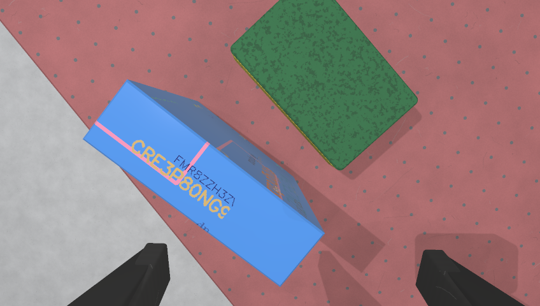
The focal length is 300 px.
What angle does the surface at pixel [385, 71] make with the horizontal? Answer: 0 degrees
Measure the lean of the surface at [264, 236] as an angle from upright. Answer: 90 degrees
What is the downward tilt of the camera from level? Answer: 84 degrees
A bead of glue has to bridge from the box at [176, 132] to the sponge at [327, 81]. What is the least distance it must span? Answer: 2.7 cm
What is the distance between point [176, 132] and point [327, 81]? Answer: 12.5 cm
